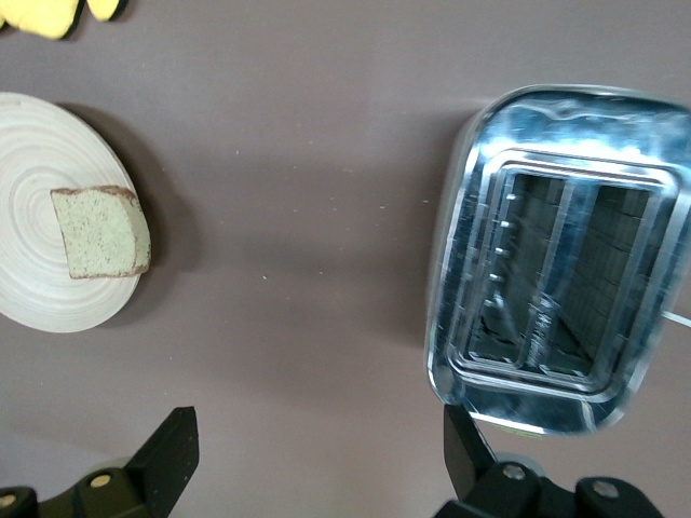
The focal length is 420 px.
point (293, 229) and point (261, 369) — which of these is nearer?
point (293, 229)

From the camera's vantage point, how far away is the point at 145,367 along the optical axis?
0.592 m

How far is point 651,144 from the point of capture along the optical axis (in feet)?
0.823

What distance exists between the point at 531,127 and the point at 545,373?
6.91 inches

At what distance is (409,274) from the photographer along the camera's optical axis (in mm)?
486

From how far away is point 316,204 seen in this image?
48.5cm

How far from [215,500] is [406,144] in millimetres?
588

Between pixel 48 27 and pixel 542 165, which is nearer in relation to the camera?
pixel 542 165

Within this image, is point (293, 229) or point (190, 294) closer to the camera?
point (293, 229)

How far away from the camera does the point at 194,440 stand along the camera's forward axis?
147 mm

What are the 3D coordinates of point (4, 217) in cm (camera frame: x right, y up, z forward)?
(-46.0, 5.8, 55.4)

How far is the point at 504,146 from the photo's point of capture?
0.266 metres

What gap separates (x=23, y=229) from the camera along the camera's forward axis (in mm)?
557

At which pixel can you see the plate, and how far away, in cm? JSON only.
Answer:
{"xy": [42, 269], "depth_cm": 56.5}

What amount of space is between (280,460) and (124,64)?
55.0 cm

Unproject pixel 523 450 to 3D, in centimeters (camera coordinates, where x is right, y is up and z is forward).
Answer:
(21.9, -23.8, 51.8)

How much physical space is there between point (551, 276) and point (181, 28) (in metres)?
0.458

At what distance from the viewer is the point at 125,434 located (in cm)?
63.1
